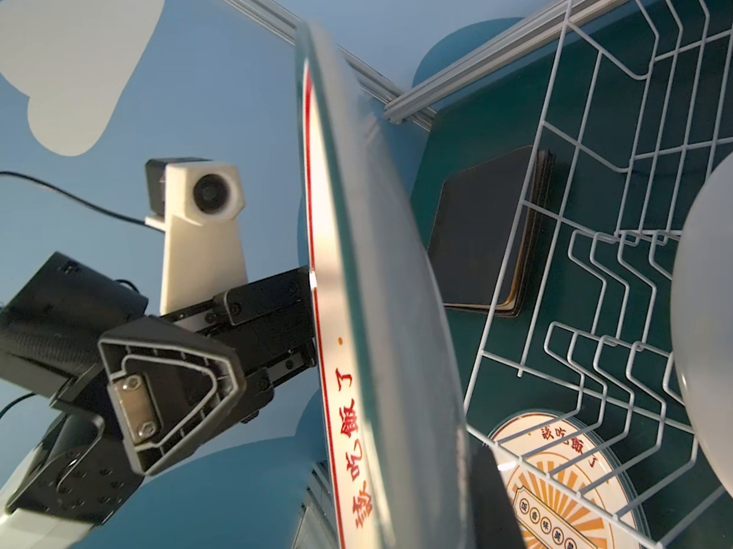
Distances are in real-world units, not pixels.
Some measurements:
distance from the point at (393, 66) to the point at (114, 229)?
The distance from the point at (393, 66) to the point at (114, 229) is 21.9 inches.
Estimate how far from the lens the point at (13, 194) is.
The point at (13, 194) sits 26.5 inches from the camera.
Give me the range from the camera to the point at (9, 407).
The distance from the camera to the point at (9, 407) is 27.2 inches.
